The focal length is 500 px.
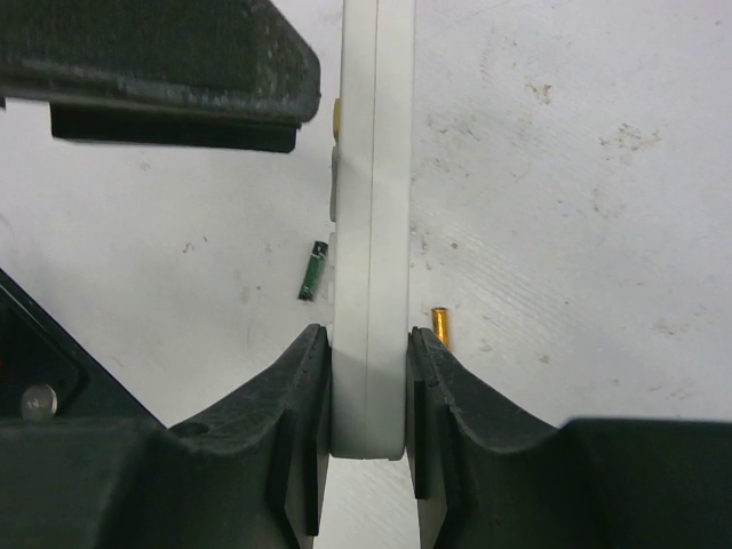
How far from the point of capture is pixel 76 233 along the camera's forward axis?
40.5cm

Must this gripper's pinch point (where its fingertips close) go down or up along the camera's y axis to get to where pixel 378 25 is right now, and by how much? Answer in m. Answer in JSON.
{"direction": "up", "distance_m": 0.081}

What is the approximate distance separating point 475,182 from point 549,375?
13.8 centimetres

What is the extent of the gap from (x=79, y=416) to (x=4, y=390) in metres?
0.067

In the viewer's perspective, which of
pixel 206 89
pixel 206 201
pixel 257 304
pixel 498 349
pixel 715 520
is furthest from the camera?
pixel 206 201

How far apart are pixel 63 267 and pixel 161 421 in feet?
0.505

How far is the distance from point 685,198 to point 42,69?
350 millimetres

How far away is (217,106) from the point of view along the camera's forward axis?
3.39 inches

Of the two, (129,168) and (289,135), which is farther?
(129,168)

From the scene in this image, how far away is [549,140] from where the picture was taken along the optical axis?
13.36 inches

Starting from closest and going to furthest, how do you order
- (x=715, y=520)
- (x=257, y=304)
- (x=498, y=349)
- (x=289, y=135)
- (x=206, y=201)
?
(x=715, y=520)
(x=289, y=135)
(x=498, y=349)
(x=257, y=304)
(x=206, y=201)

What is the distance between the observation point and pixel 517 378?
31.2 centimetres

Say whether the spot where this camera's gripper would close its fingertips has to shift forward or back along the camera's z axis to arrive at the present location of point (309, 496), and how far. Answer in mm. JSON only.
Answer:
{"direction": "back", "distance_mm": 52}

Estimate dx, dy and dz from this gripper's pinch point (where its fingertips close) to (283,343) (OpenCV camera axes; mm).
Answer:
(-58, 30, 200)

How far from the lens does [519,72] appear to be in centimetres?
35.4

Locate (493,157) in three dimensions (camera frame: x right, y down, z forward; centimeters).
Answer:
(9.0, -8.2, 34.5)

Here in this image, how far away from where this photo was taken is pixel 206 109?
86 mm

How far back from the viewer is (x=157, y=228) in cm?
39.0

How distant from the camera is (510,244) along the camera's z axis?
0.331 m

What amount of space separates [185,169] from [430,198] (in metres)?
0.196

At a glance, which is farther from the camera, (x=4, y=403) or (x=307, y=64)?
(x=4, y=403)

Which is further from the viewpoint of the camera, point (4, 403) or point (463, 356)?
point (4, 403)

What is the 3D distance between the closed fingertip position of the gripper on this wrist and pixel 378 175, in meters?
0.050

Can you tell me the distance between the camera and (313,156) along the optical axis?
375 mm

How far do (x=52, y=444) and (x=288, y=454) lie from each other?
0.147 feet

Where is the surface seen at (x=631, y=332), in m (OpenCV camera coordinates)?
(0.166, 0.036, 0.304)

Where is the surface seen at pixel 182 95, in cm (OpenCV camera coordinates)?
(-3.1, -3.0, 8.3)
